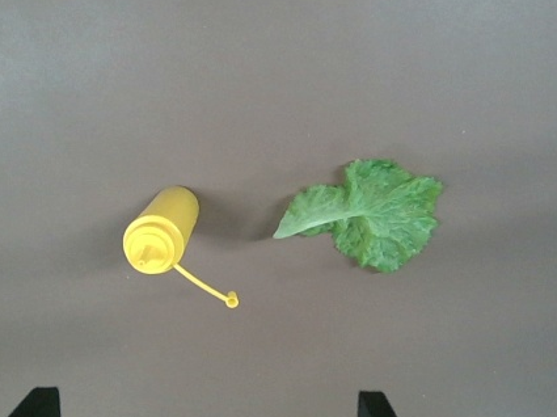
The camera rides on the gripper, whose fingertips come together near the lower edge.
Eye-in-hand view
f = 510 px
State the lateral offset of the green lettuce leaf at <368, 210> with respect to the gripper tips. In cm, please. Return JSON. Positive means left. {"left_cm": -13.7}
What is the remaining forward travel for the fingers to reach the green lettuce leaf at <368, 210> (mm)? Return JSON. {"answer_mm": 349}
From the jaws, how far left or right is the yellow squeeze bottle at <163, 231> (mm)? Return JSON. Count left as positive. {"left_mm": 50}
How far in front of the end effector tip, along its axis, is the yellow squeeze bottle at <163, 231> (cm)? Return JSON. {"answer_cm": 22.5}
